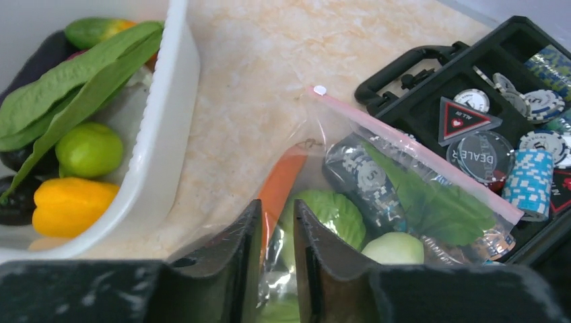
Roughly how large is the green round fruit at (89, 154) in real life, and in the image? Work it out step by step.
Physical size ≈ 6.5 cm
Endpoints: (84, 123), (94, 177)
Size in pixels = √((94 − 84)² + (177 − 123)²) = 55 px
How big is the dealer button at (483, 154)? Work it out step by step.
Physical size ≈ 5.9 cm
Endpoints: (461, 139), (509, 171)
Size in pixels = √((509 − 461)² + (171 − 139)²) = 58 px
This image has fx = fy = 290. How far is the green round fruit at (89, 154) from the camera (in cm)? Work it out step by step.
Depth = focal length × physical size ÷ size in pixels = 290 × 6.5 ÷ 55 = 34.3 cm
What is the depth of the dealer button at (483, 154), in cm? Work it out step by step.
Depth = focal length × physical size ÷ size in pixels = 290 × 5.9 ÷ 58 = 29.5 cm
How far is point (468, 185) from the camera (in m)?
0.291
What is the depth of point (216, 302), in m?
0.049
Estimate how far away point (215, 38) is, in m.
0.446
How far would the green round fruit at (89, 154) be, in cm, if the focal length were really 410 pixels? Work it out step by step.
Depth = focal length × physical size ÷ size in pixels = 410 × 6.5 ÷ 55 = 48.5 cm
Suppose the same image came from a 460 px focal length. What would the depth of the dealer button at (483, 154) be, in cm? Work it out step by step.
Depth = focal length × physical size ÷ size in pixels = 460 × 5.9 ÷ 58 = 46.8 cm
